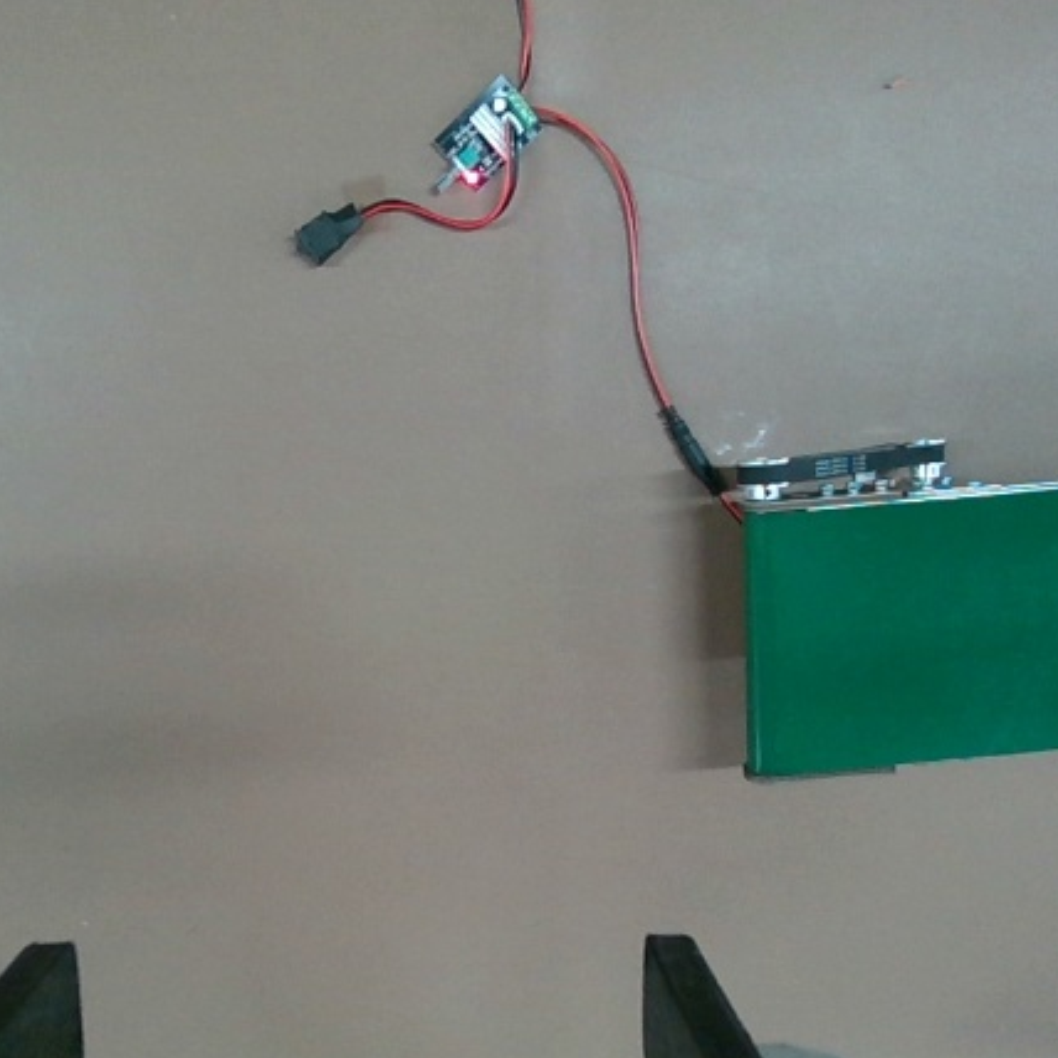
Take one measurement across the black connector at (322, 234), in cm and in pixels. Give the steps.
Actual size: about 3.8 cm
Endpoints: (302, 255), (351, 206)
Size in the image = sqrt((351 - 302)^2 + (255 - 206)^2) = 69 px
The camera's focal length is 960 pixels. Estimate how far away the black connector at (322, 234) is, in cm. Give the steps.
Depth = focal length * actual size / size in the image = 960 * 3.8 / 69 = 52.9 cm
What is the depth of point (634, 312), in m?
0.547
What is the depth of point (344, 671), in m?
0.592
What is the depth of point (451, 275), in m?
0.542
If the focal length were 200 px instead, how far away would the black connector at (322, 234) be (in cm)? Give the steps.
Depth = focal length * actual size / size in the image = 200 * 3.8 / 69 = 11.0 cm
